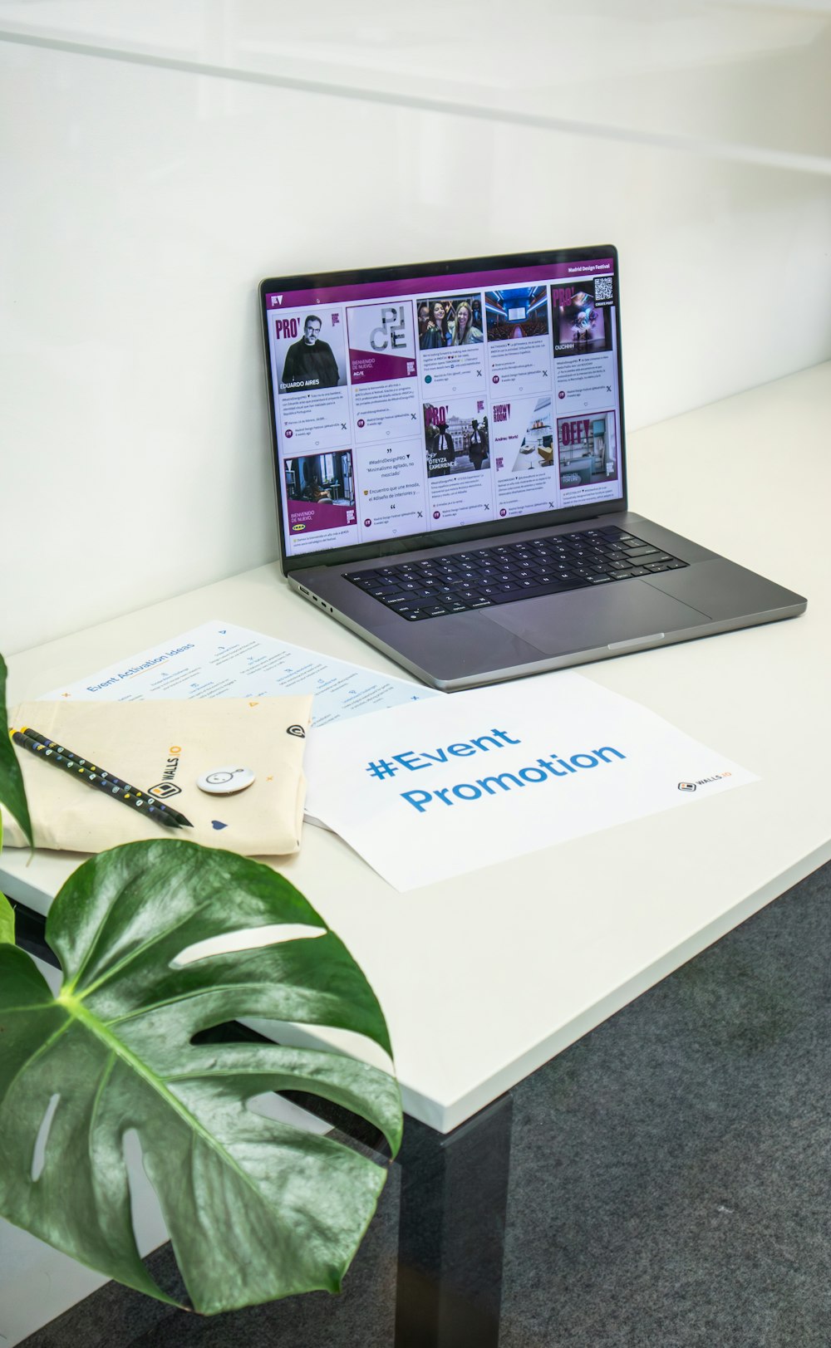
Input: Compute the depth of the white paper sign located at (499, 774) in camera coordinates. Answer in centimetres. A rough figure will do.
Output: 132
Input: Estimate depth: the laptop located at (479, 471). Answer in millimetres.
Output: 1631
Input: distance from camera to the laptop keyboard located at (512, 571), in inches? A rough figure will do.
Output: 62
